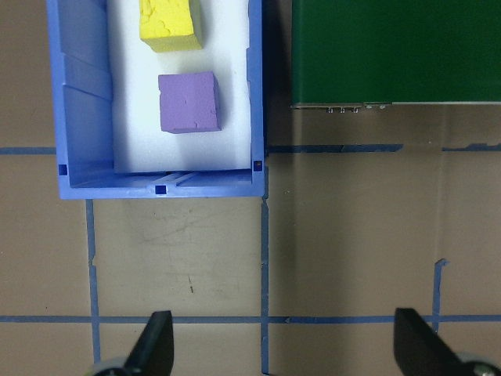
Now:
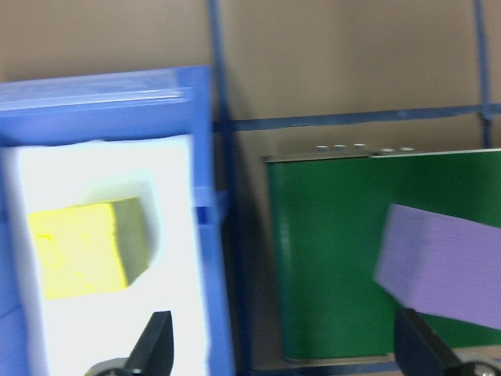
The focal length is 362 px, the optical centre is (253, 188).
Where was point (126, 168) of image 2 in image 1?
out of view
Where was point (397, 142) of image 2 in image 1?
out of view
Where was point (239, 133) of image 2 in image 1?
out of view
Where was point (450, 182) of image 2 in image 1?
out of view
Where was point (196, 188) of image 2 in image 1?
out of view
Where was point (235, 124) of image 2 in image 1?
out of view
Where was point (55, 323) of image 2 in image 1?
[135, 87]
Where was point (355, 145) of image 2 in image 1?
out of view
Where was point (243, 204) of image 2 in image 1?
[271, 19]
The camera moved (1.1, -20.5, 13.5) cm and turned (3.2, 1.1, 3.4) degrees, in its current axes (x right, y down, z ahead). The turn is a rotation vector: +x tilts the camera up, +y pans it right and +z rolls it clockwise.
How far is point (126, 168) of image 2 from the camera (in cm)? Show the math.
Match in image 1: out of view, so can't triangulate
Estimated depth ≈ 30.6 cm
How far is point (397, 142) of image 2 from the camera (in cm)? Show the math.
Match in image 1: out of view, so can't triangulate
Estimated depth ≈ 33.4 cm
